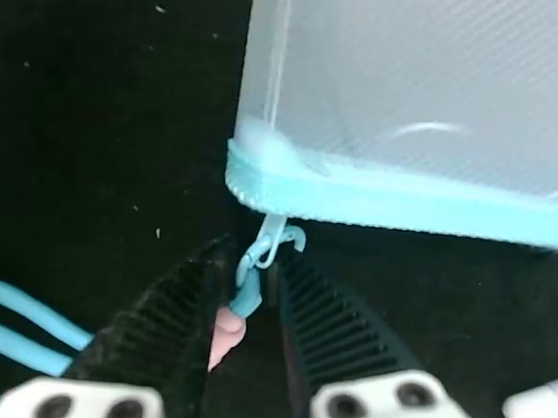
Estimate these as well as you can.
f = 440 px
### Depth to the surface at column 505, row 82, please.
Around 113mm.

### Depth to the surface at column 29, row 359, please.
Around 135mm.

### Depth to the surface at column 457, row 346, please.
Around 143mm.

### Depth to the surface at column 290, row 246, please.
Around 125mm.

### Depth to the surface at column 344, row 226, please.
Around 126mm.

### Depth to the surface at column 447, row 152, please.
Around 119mm.

